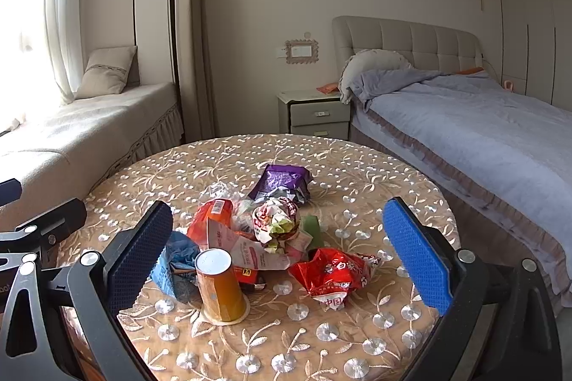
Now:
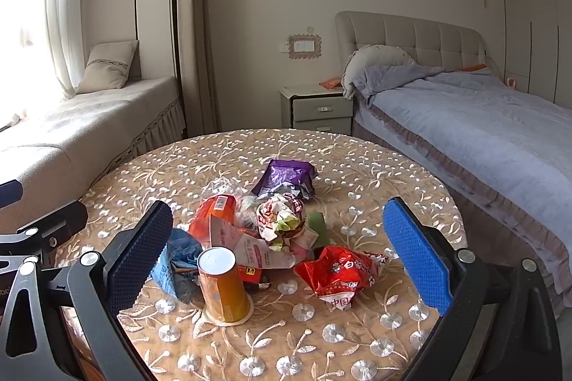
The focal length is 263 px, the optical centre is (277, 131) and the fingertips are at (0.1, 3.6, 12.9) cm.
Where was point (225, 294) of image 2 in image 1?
[222, 294]
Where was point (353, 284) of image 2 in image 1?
[345, 285]
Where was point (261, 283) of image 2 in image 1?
[257, 284]
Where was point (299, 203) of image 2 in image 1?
[293, 207]
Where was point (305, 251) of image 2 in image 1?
[299, 253]
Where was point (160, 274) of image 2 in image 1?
[159, 275]
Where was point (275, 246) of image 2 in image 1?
[271, 248]
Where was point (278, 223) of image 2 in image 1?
[273, 225]
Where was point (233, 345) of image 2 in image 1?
[230, 344]
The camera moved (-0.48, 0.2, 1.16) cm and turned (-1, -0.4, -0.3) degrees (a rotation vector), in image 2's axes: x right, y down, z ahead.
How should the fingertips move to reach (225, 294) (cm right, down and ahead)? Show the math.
In image 1: (222, 294)
Lens distortion: too large to triangulate
Depth by eye ≈ 21.0 cm
Right of the camera ≈ -4.9 cm
Down from the camera ≈ 15.5 cm
From the fingertips = (right, down, depth) - fingertips = (-4.9, 15.5, 21.0) - (0.1, 3.6, 12.9) = (-5.0, 11.9, 8.1) cm
Between the fingers? no
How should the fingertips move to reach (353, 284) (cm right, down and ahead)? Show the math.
In image 1: (345, 285)
Lens distortion: too large to triangulate
Depth by eye ≈ 22.2 cm
Right of the camera ≈ 7.6 cm
Down from the camera ≈ 15.3 cm
From the fingertips = (right, down, depth) - fingertips = (7.6, 15.3, 22.2) - (0.1, 3.6, 12.9) = (7.5, 11.7, 9.3) cm
Between the fingers? no
